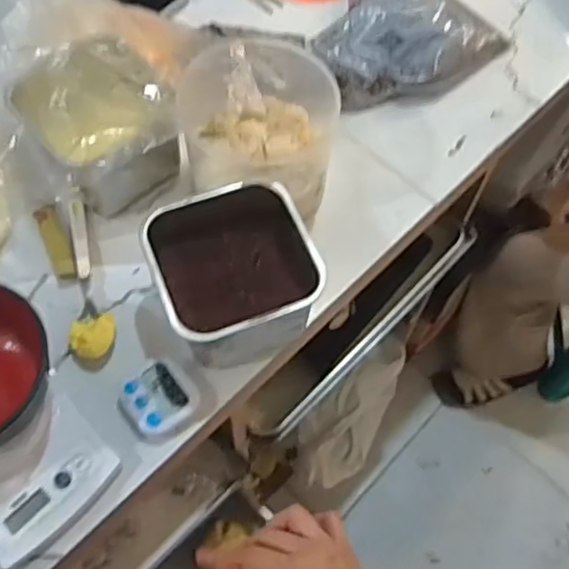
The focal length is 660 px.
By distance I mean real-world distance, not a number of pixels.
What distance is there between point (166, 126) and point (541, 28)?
54.7cm

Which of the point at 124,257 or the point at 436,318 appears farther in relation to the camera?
the point at 436,318

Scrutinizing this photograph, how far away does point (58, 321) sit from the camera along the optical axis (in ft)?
2.11

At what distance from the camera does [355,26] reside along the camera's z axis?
2.640 feet

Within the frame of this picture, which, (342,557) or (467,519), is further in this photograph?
(467,519)

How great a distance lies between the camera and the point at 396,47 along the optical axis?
789 millimetres

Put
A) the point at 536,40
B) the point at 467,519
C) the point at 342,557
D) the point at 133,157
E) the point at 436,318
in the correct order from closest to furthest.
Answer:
the point at 342,557
the point at 133,157
the point at 536,40
the point at 436,318
the point at 467,519

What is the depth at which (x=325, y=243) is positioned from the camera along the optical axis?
2.313 ft

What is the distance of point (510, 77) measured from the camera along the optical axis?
2.681 feet

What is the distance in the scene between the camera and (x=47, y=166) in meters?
0.70

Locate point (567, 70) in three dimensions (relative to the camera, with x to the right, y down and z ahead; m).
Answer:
(0.359, -0.271, 0.815)

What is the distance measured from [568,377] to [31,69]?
1.27m

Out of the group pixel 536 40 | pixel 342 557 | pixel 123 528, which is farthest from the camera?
pixel 536 40

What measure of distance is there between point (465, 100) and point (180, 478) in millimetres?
563

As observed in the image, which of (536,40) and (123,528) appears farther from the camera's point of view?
(536,40)

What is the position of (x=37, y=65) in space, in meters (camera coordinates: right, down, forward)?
(-0.236, -0.210, 0.634)

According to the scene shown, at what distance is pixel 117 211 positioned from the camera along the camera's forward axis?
28.14 inches

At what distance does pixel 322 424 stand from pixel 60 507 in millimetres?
643

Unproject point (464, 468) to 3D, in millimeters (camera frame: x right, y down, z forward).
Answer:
(393, 402, 1427)

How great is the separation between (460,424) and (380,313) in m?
0.69

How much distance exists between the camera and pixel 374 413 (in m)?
1.27

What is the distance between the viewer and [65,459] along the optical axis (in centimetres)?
57.2

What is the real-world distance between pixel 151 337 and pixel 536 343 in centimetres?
102.3
